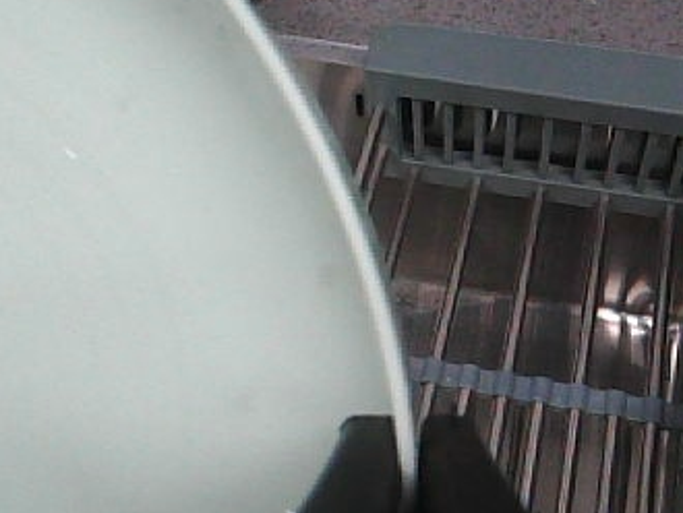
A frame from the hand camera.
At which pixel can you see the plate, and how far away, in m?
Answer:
[23, 267], 0.157 metres
